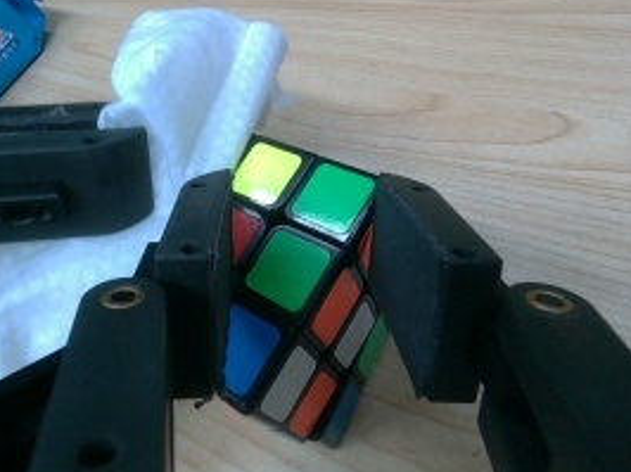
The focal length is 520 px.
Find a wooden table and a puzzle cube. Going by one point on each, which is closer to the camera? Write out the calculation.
Wooden table: pixel (523, 53), depth ≈ 18.1 cm
Puzzle cube: pixel (300, 288), depth ≈ 9.4 cm
Comparison: 9.4 < 18.1
Closer to the camera: puzzle cube
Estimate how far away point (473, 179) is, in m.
0.163
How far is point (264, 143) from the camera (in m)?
0.120
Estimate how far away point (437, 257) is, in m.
0.072
